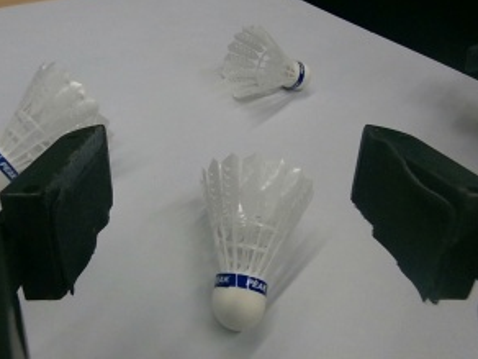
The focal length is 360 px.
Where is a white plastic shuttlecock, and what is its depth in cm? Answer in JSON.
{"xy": [257, 190], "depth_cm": 18.0}
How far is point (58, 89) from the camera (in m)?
0.202
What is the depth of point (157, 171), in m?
0.243
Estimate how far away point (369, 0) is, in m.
0.560
